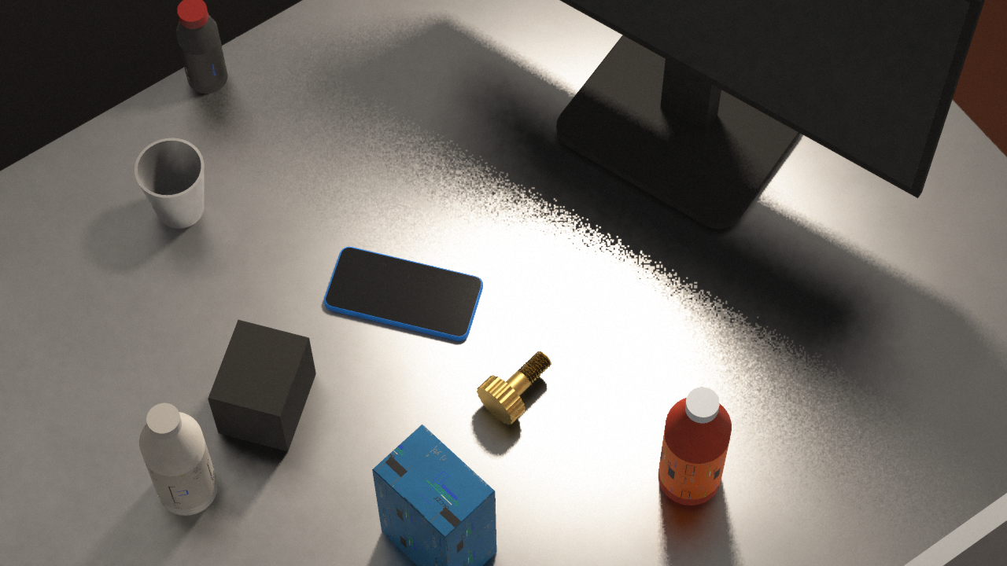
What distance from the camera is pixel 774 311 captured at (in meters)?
2.18

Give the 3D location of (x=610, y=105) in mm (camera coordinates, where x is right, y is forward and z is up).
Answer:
(112, 2279, 186)

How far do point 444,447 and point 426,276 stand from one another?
0.29 meters

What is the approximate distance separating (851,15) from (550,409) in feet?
1.60

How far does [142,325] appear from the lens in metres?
2.17

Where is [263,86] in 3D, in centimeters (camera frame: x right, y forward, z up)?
(-25.5, 230.5, 20.8)

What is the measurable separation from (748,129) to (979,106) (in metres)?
1.03

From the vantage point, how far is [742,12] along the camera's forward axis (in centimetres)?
203.4

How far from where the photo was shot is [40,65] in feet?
8.05

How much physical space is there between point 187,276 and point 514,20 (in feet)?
1.49

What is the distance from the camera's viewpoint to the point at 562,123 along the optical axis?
2.27m

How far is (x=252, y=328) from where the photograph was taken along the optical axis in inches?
81.89

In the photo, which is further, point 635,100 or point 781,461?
point 635,100

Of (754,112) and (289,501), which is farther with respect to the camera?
(754,112)

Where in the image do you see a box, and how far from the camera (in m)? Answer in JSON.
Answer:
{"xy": [435, 504], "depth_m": 1.918}

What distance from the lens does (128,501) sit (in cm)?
208.6

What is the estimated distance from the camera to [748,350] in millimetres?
2157
